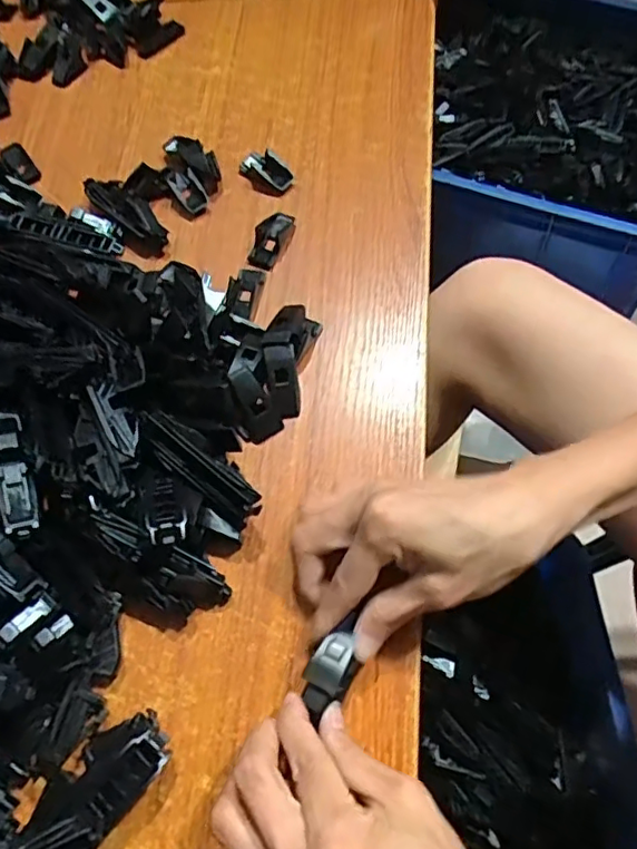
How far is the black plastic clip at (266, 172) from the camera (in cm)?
44.9
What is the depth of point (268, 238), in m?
0.42
